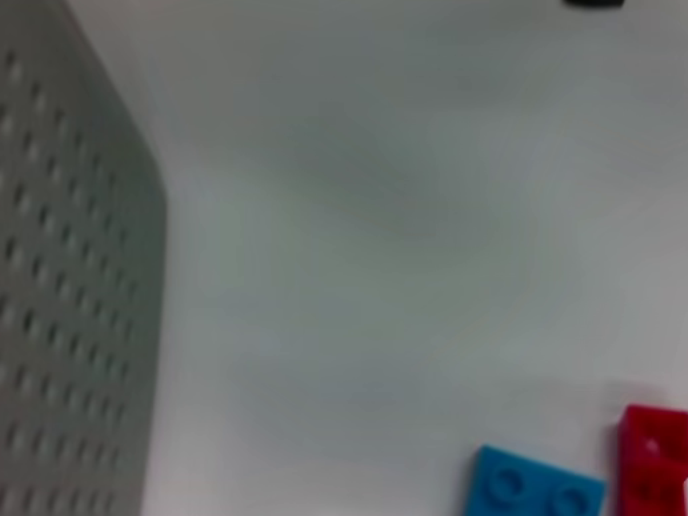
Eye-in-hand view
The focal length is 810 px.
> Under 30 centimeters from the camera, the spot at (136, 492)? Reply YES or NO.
YES.
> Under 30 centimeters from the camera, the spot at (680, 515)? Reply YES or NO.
YES.
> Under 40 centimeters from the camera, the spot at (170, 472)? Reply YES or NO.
YES.
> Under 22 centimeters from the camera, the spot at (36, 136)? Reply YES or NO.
YES.
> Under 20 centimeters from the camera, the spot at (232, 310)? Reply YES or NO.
NO.
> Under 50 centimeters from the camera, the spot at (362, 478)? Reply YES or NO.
YES.
